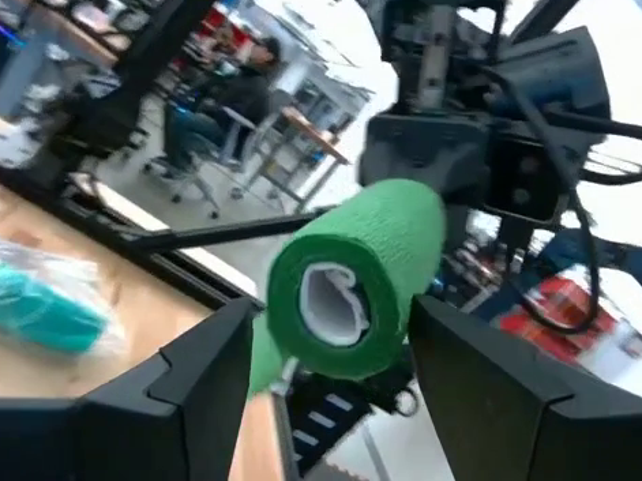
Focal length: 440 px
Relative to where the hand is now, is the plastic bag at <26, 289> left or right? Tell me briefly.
Left, as far as I can tell.
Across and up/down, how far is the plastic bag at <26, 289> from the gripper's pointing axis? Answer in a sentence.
Go 212 millimetres to the left and 98 millimetres down.
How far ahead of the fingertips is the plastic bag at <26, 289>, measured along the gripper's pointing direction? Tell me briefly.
The plastic bag at <26, 289>: 211 millimetres.
